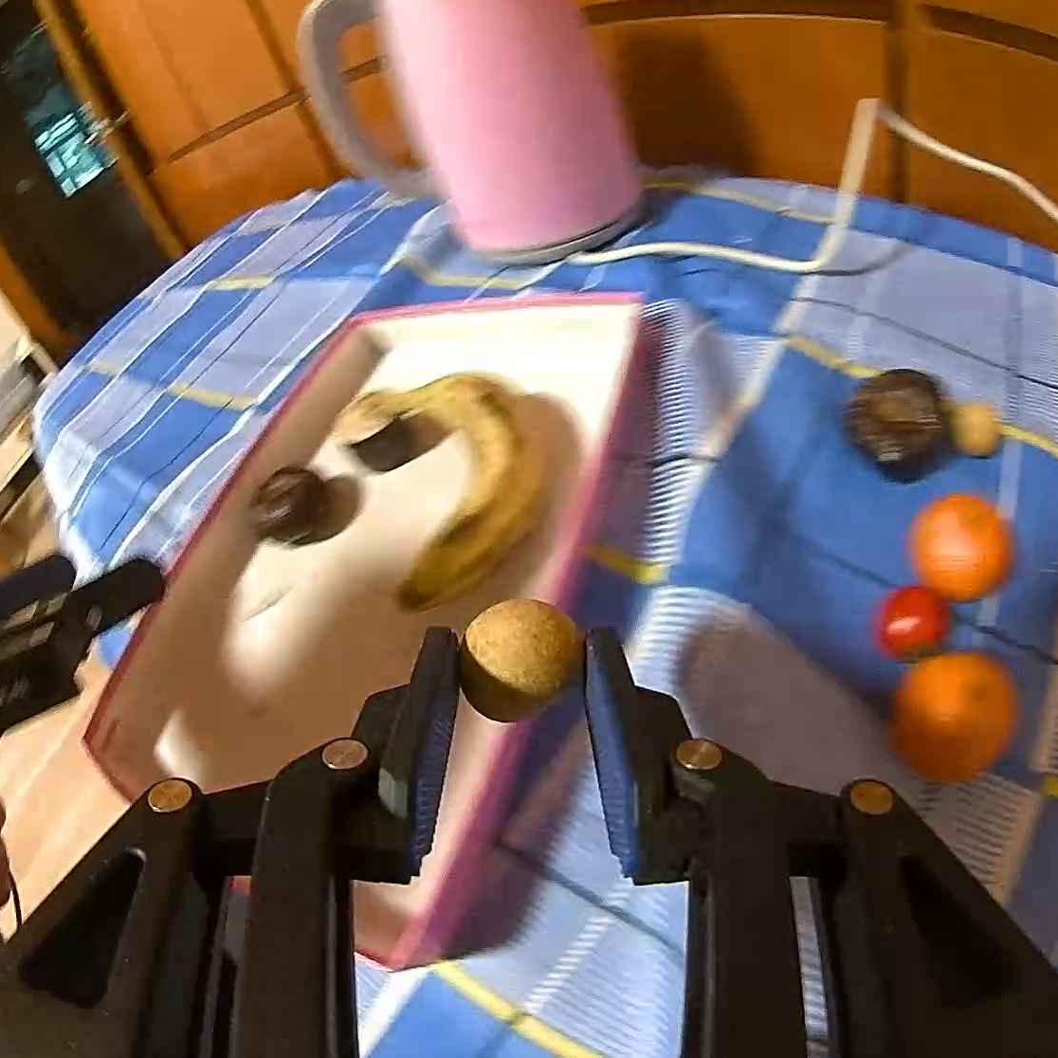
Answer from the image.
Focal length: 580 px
**Which way, right or left, is the correct direction to pan the camera to centre the small yellow-brown fruit at (976, 422)?**
right

**From the camera's view, can you rule out the small yellow-brown fruit at (976, 422) being to the right of the small tan ball-shaped fruit at (519, 653)?**
no

**Suppose the small tan ball-shaped fruit at (519, 653) and the small yellow-brown fruit at (976, 422) were shifted, keeping their distances from the camera, so it looked straight through both. Which would be at the back, the small yellow-brown fruit at (976, 422) or the small tan ball-shaped fruit at (519, 653)?**
the small yellow-brown fruit

**Within the frame, could more equal-width items be lined up side by side to the right of the red tomato at (913, 614) than to its left?**
no

**In a re-render with exponential distance fog, which would show stronger contrast, the small yellow-brown fruit at (976, 422) or the small tan ball-shaped fruit at (519, 653)?**
the small tan ball-shaped fruit

